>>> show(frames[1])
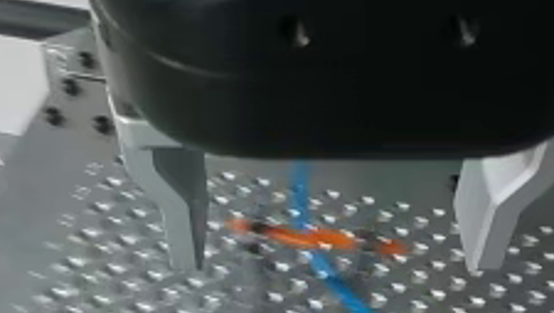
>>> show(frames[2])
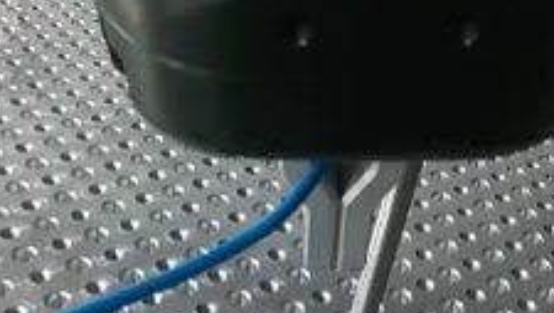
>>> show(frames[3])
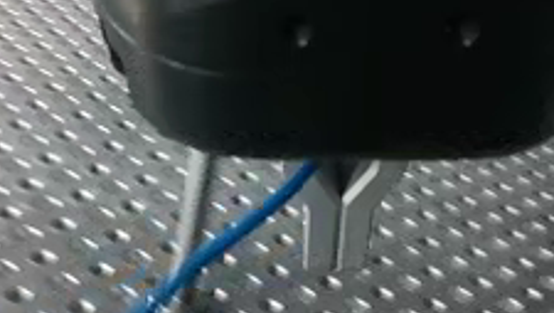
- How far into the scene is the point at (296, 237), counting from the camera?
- 29.2 cm
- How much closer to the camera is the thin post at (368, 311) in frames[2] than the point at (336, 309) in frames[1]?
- 15.0 cm
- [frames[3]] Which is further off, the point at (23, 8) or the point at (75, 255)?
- The point at (23, 8)
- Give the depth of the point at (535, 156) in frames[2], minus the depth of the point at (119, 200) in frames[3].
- 11.0 cm
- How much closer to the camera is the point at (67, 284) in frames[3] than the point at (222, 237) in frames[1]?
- 13.9 cm
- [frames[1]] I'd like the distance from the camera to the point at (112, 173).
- 41.7 cm
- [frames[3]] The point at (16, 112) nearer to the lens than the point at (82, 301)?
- No
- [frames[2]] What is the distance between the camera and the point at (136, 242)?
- 29.0 cm
